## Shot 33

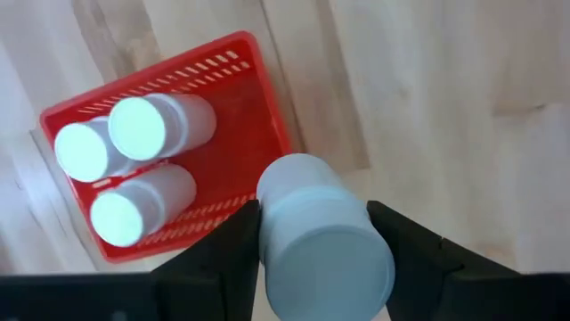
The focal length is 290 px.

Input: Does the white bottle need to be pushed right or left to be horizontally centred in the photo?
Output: Right.
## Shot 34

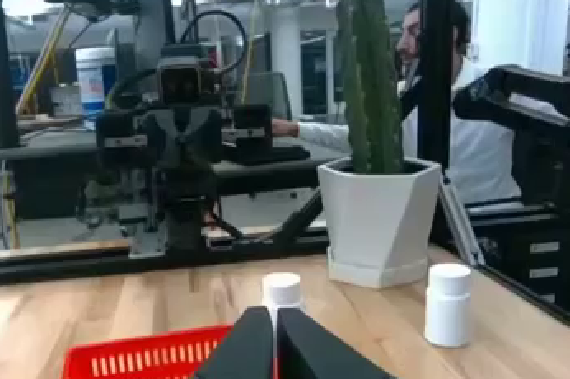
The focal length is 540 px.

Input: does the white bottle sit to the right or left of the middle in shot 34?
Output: Right.
